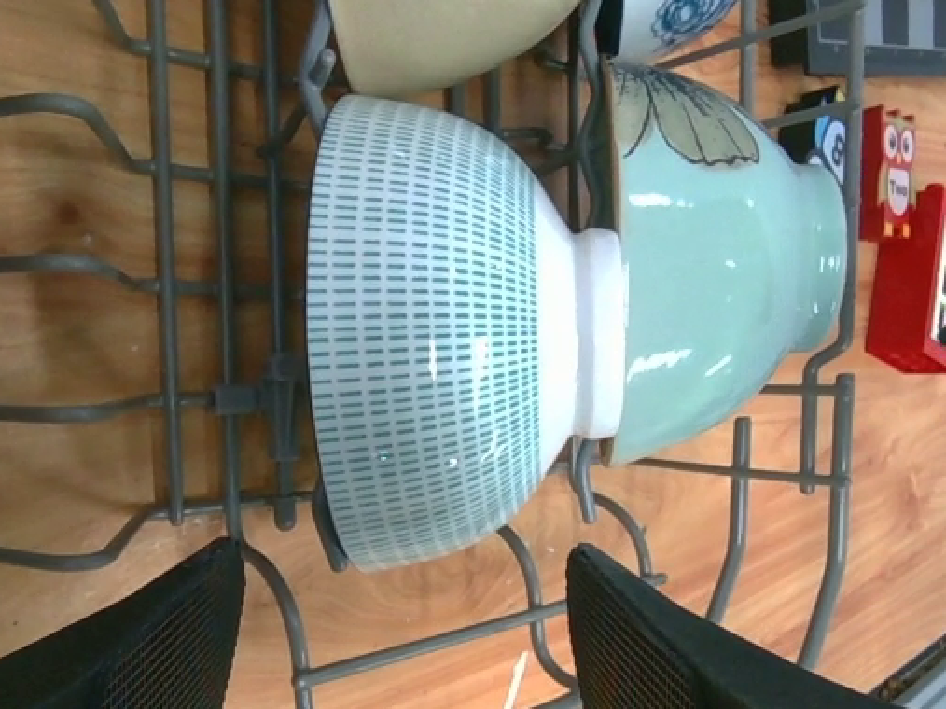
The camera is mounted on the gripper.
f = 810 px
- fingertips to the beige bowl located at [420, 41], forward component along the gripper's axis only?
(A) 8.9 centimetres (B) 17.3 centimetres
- (A)
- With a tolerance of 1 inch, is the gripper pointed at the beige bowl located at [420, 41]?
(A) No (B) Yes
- (A)
